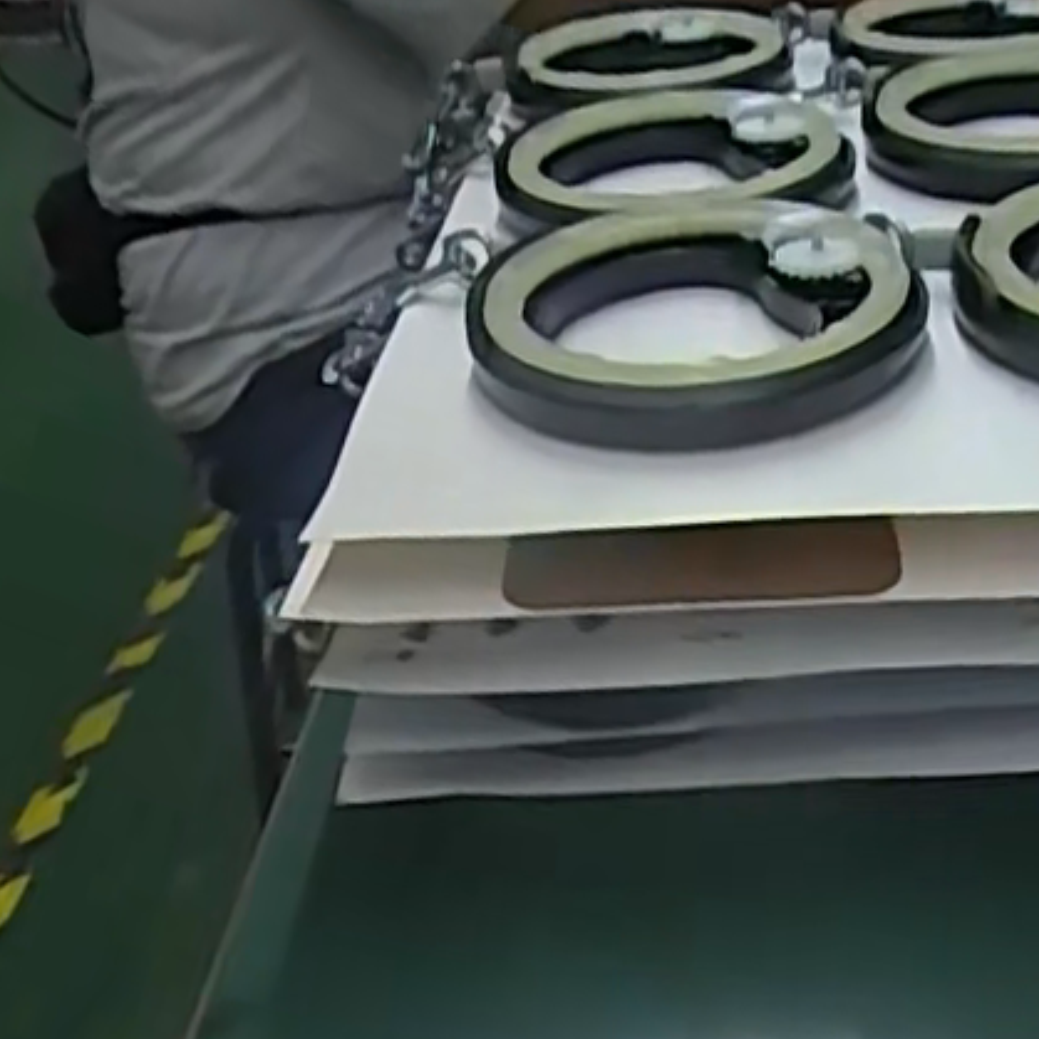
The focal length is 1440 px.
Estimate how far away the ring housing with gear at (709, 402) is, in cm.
42.3
